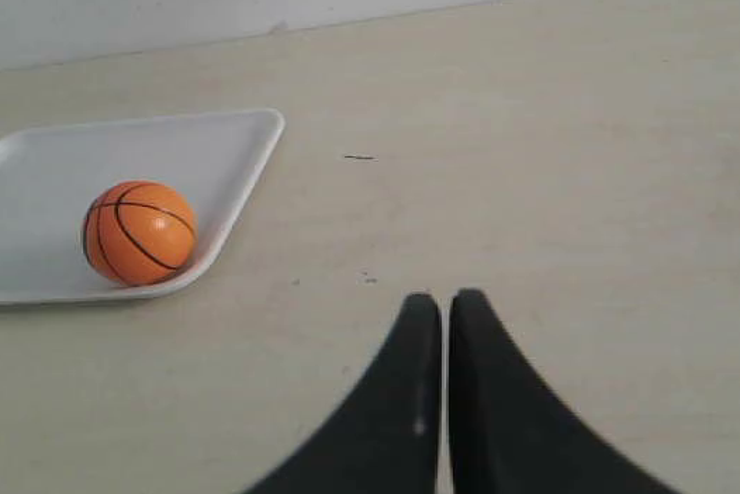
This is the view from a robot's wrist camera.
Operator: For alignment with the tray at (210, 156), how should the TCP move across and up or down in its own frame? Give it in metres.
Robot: left: 0.168 m and down: 0.107 m
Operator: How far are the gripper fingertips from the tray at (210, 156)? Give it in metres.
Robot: 0.431 m
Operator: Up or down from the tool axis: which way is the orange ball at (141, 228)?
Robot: down
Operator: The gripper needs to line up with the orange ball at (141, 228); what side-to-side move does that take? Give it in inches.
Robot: left: 6.3 in
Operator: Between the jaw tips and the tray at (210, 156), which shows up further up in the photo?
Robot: the tray at (210, 156)
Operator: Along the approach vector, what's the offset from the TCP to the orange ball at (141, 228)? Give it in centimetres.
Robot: 24.0 cm
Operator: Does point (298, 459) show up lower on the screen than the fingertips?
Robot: yes
